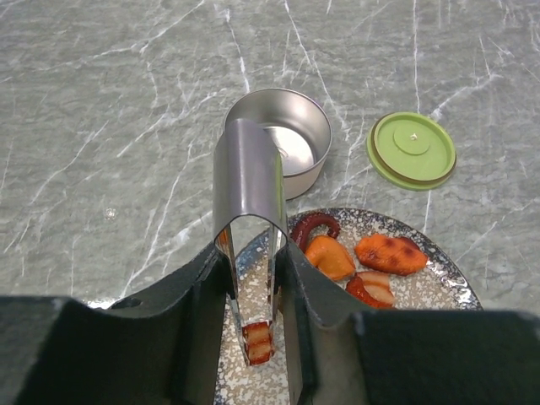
Would a person carrying the orange food chunk @ (326, 253) over to the speckled plate @ (440, 287) have to move it toward the right or the left side of the photo?
right
Compared to the green lid @ (411, 152), is the orange food chunk @ (326, 253) more to the left or to the right in this photo?
left
The speckled plate @ (440, 287) doesn't move. Which direction in the frame, up or down, does the green lid @ (411, 152) have to travel to reach it?
down
From this view, does the green lid @ (411, 152) appear narrower than 200mm? Reply YES or NO.
YES
